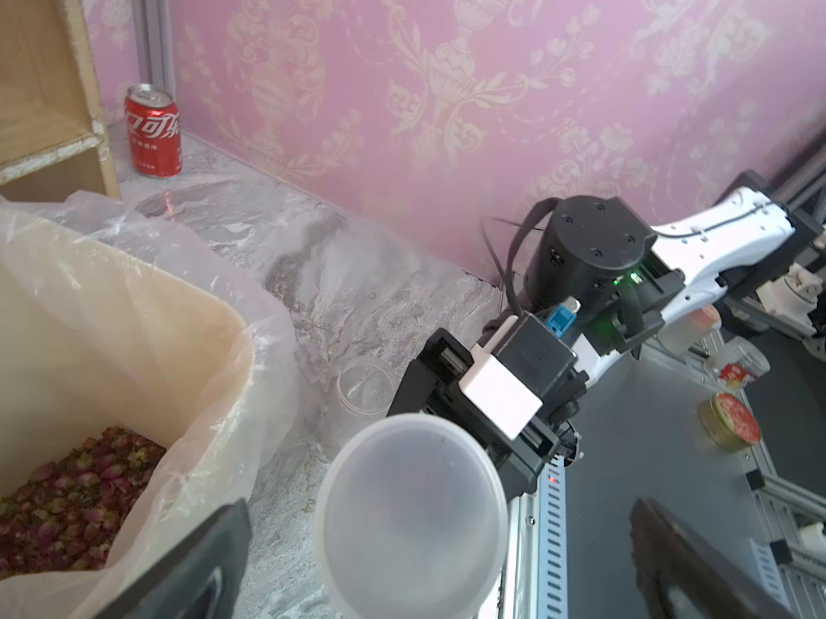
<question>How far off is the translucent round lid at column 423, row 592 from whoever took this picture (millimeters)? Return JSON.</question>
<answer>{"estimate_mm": 114}</answer>
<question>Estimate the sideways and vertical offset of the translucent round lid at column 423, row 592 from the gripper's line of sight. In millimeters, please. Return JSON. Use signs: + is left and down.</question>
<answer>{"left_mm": 5, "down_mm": 34}</answer>
